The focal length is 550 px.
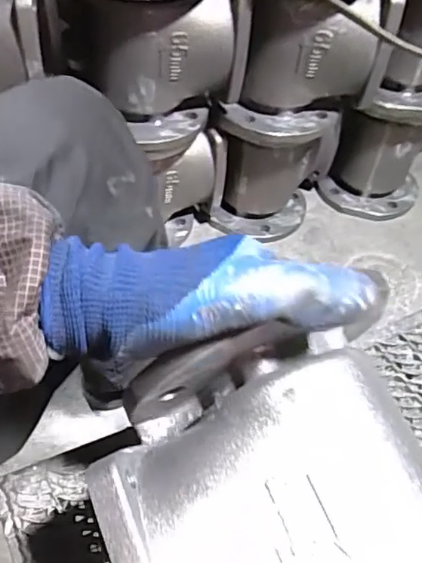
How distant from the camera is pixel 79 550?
39.2 cm

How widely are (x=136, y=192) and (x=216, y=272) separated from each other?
113 millimetres

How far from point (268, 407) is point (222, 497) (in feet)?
0.17

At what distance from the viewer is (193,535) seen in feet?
0.84

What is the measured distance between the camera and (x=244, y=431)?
0.28 meters

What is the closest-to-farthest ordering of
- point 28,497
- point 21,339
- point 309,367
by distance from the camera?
point 21,339 → point 309,367 → point 28,497

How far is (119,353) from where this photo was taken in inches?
10.31

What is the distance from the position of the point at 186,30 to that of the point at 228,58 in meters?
0.07

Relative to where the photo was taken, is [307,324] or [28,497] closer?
[307,324]

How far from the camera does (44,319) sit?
0.809 ft

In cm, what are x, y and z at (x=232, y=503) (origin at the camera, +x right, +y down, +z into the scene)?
(1.1, 11.0, 26.2)

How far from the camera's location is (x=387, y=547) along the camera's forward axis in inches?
9.88

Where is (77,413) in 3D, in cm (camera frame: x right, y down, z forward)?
(-17.4, 17.2, 69.5)

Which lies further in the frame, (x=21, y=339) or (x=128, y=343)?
(x=128, y=343)

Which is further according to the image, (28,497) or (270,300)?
(28,497)

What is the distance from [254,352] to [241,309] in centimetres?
5.7

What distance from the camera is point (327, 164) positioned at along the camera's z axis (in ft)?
3.09

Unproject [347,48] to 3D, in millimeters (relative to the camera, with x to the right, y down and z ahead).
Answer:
(161, -274, 688)

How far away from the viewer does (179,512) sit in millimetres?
263

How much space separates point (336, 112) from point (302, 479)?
0.62m

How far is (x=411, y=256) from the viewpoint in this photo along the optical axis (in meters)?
0.91

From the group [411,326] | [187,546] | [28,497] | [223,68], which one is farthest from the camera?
[223,68]

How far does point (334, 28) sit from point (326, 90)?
8.4cm
